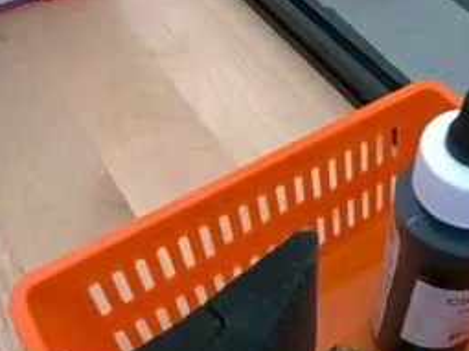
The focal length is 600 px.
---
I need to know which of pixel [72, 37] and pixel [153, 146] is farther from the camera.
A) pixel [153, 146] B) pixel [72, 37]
B
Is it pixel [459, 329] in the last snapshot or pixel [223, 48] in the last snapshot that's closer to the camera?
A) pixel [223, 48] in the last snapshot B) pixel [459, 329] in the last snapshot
B
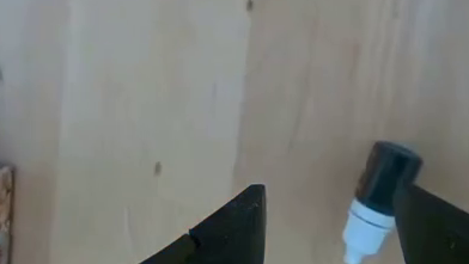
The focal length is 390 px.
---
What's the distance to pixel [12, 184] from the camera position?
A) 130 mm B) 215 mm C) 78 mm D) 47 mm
B
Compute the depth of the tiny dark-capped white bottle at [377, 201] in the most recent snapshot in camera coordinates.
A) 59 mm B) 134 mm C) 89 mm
B
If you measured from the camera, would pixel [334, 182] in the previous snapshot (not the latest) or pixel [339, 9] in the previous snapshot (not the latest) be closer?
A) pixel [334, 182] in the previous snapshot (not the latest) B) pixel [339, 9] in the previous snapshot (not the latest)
A
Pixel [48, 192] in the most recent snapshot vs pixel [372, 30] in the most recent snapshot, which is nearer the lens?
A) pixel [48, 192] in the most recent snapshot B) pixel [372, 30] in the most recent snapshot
B
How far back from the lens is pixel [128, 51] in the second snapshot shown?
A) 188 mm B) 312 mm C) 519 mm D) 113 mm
A
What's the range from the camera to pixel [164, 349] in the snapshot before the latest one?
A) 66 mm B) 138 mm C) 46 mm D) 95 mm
A
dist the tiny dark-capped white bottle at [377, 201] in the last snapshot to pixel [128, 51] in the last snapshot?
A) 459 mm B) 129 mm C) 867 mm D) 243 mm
B
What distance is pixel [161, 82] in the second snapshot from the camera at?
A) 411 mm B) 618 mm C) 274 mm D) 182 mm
D
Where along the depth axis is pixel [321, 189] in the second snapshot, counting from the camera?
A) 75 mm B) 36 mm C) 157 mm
C
